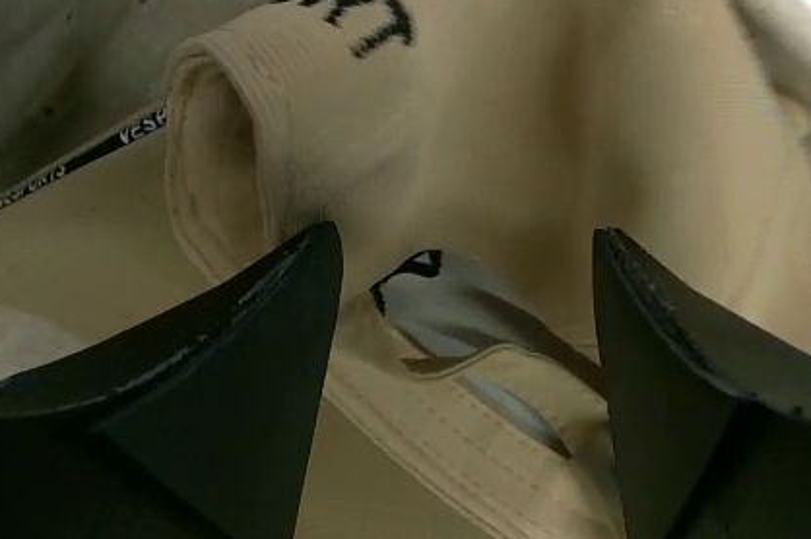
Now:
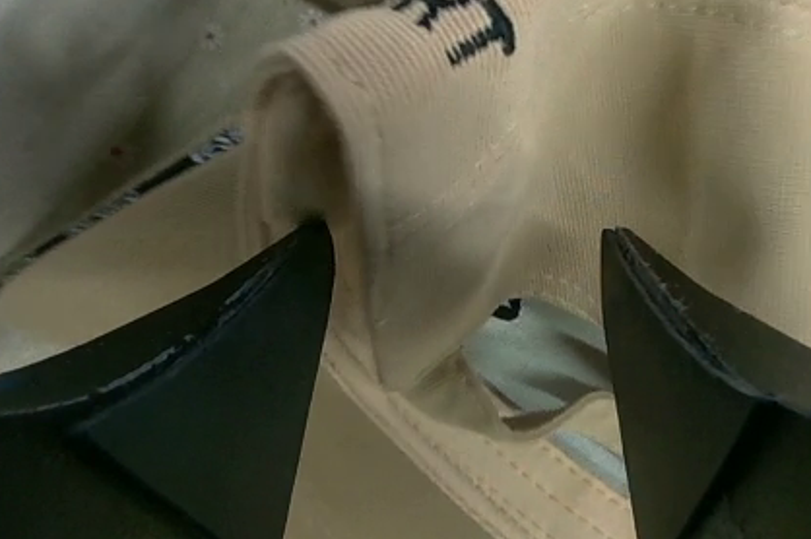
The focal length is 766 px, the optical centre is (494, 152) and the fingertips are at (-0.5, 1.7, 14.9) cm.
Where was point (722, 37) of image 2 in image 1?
[611, 13]
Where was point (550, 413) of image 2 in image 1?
[458, 359]
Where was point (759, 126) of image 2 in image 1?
[644, 96]
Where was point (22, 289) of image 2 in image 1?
out of view
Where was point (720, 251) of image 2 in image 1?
[611, 207]
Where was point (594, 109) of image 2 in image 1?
[497, 76]
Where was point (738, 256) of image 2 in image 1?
[627, 213]
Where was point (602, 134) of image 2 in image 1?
[506, 100]
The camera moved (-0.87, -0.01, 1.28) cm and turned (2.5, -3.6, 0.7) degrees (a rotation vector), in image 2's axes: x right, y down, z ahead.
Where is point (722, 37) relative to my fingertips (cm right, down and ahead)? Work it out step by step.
In image 1: (611, 13)
Lens distortion: small
Without the rotation = (611, 13) rotated by (-2.5, 3.6, -0.7) degrees = (658, 44)
Disparity in x = 658 − 722 = -64 px
Pixels from centre = 658 − 494 = 164 px
Depth = (focal length × move right − pixels from centre × move ahead) ÷ disparity = (766 × (-0.87) − 164 × 1.28) ÷ (-64) = (-666.42 − 209.92) ÷ (-64) = -876.34 ÷ (-64) = 13.7 cm
Right of the camera = (x − centre x) × depth ÷ focal length = (722 − 494) × 13.7 ÷ 766 = 4.1 cm
Down from the camera = (y − centre y) × depth ÷ focal length = (37 − 152) × 13.7 ÷ 766 = -2.1 cm
Offset = (right, down, depth) − fingertips = (4.1, -2.1, 13.7) − (-0.5, 1.7, 14.9) = (4.6, -3.8, -1.2) cm
If I closed now, would that point be between the fingertips? no
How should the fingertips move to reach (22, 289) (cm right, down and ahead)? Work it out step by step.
In image 1: out of view, so can't triangulate
Depth ≈ 14.8 cm
Right of the camera ≈ -9.3 cm
Down from the camera ≈ 2.7 cm
Offset = (right, down, depth) − fingertips = (-9.3, 2.7, 14.8) − (-0.5, 1.7, 14.9) = (-8.8, 1.0, -0.1) cm
If I closed now, would that point be between the fingertips? no
